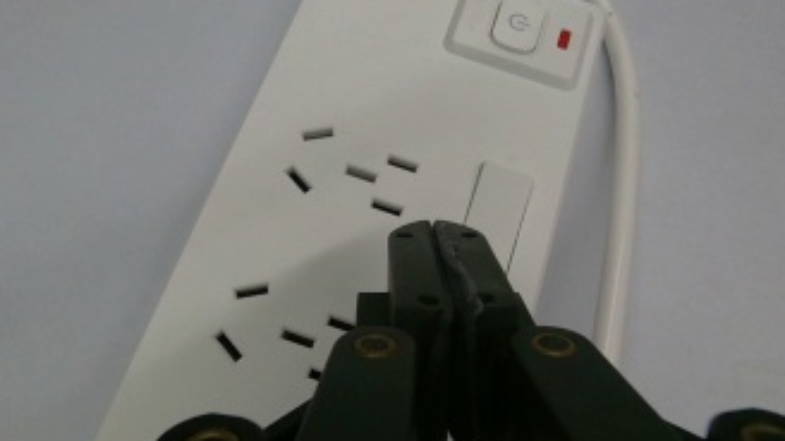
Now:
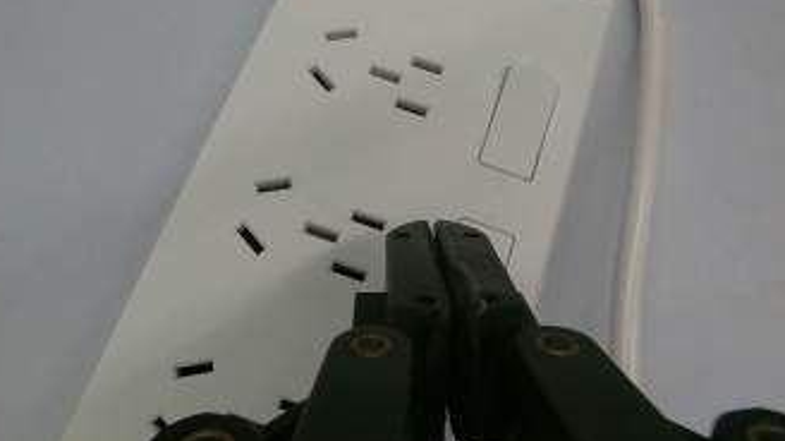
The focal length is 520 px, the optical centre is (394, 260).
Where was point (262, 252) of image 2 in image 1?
[239, 359]
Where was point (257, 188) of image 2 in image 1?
[235, 292]
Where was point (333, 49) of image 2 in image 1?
[310, 149]
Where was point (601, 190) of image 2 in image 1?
[579, 273]
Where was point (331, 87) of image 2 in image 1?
[308, 188]
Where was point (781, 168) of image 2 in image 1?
[757, 246]
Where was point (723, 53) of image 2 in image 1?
[698, 131]
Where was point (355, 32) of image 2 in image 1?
[331, 131]
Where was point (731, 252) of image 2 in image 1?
[708, 333]
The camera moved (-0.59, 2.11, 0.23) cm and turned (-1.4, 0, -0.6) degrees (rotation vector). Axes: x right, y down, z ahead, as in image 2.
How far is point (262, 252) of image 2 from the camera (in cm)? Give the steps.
Same point in image 1: (239, 359)
Lens distortion: small
With the camera's turn undone = (239, 359) rotated by (1.4, 0, 0.6) degrees = (239, 344)
Parallax in y = 344 - 252 = 92 px
Pixels from centre = 344 - 260 = 84 px
Depth = (focal length · move down - pixels from centre · move ahead) / parallax = (520 · 2.11 - 84 · 0.23) / 92 = (1097.2 - 19.32) / 92 = 1077.88 / 92 = 11.7 cm
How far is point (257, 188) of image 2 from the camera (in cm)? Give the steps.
Same point in image 1: (235, 292)
Lens distortion: small
With the camera's turn undone = (235, 292) rotated by (1.4, 0, 0.6) degrees = (235, 278)
Parallax in y = 278 - 188 = 90 px
Pixels from centre = 278 - 260 = 18 px
Depth = (focal length · move down - pixels from centre · move ahead) / parallax = (520 · 2.11 - 18 · 0.23) / 90 = (1097.2 - 4.14) / 90 = 1093.06 / 90 = 12.1 cm
